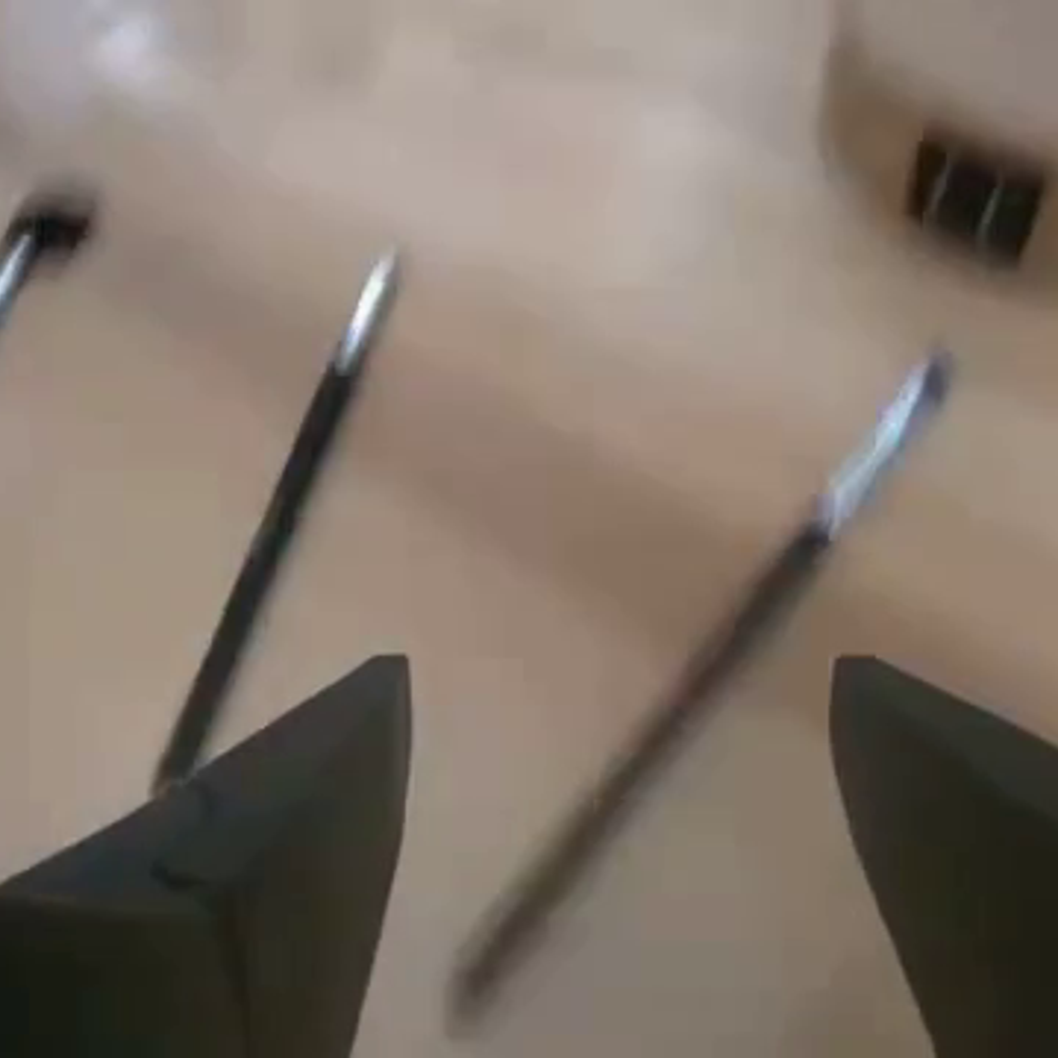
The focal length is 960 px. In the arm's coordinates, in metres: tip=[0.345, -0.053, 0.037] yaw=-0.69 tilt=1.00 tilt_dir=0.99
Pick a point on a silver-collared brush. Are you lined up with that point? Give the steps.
Silver-collared brush: pixel (695, 692)
Spot straight below the gripper: (660, 849)
Offset right in the picture ≈ 0.008 m
Offset up in the picture ≈ 0.027 m
Picture right, in the arm's axes = (cos(yaw), sin(yaw)) = (cos(-0.69), sin(-0.69)) = (0.771, -0.637)
Picture up, in the arm's axes = (-sin(yaw), cos(yaw)) = (0.637, 0.771)
Move = offset right × picture right + offset up × picture up = 0.008 × (0.771, -0.637) + 0.027 × (0.637, 0.771) = (0.023, 0.016) m
New position = tip + move = (0.345, -0.053) + (0.023, 0.016) = (0.368, -0.037) m
Distance to move = √(0.023² + 0.016²) = 0.028 m
Lined up (within 0.02 m)? 0.028 ≥ 0.02, so no
